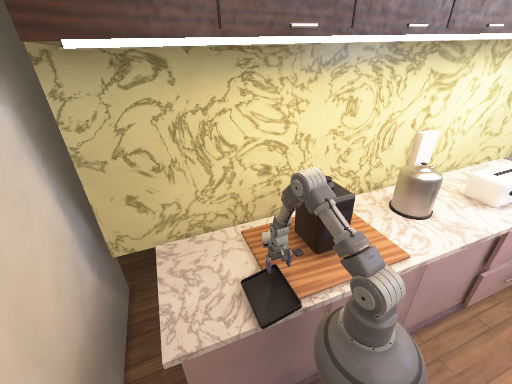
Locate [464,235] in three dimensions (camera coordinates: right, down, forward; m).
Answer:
(1.255, 0.262, 1.511)

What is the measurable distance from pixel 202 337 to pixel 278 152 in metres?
1.075

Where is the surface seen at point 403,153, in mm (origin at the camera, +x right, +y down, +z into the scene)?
(1184, -309, 2016)

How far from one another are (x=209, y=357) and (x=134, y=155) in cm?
103.1

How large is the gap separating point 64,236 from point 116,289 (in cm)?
86.0

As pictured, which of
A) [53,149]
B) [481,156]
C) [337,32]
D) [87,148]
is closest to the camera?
[337,32]

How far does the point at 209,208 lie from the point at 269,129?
2.005ft

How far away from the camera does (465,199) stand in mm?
1864

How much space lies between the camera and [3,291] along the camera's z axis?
79.9cm

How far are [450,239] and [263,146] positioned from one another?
1237 millimetres

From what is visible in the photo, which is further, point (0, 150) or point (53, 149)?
point (53, 149)

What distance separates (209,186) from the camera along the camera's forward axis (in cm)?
151.4

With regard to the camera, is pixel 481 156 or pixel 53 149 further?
pixel 481 156

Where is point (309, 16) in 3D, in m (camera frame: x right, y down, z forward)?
(0.219, -0.717, 1.026)

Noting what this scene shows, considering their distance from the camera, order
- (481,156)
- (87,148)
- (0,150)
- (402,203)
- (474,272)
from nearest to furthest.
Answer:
1. (0,150)
2. (87,148)
3. (402,203)
4. (474,272)
5. (481,156)

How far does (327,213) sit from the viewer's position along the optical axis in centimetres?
76.4

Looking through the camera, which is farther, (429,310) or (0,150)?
(429,310)

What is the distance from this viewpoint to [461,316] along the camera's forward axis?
201.4cm

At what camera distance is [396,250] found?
138.1 centimetres

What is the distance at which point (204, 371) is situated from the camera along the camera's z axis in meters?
1.171

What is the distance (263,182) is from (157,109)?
2.482ft

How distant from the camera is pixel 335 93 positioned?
5.076 feet

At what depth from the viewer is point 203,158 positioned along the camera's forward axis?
1422mm
